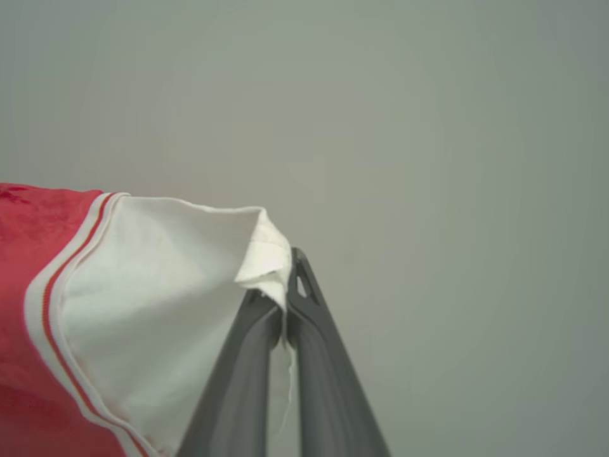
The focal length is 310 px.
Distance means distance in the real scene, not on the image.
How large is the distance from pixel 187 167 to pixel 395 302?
22.7cm

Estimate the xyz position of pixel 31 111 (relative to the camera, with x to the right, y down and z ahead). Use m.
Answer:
(-0.269, -0.116, 0.275)

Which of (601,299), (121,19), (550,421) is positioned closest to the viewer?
(121,19)

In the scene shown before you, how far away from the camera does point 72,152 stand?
28.2cm

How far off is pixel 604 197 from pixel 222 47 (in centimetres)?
32.4

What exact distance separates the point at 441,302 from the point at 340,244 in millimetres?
104

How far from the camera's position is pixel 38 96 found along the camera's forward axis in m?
0.269

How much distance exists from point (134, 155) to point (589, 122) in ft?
1.230

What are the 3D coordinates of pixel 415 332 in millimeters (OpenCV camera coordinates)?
(103, 98, 303)

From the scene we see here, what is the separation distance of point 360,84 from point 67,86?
0.263 meters

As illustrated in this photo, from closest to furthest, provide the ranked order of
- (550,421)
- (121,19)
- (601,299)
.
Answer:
(121,19) < (601,299) < (550,421)

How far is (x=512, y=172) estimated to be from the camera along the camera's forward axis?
0.257 metres

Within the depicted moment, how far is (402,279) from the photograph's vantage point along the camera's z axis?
28.9 centimetres

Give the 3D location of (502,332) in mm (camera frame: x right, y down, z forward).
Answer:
(176, 93, 295)

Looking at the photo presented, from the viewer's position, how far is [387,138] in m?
0.256

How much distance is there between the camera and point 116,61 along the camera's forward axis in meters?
0.253

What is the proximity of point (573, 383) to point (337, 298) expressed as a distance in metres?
0.231

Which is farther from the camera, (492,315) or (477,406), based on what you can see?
(477,406)

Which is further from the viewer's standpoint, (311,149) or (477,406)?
(477,406)

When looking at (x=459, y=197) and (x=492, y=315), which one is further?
(x=492, y=315)

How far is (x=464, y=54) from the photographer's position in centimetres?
23.7

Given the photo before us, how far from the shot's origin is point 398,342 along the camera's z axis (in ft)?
1.013

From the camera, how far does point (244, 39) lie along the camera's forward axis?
24.2cm
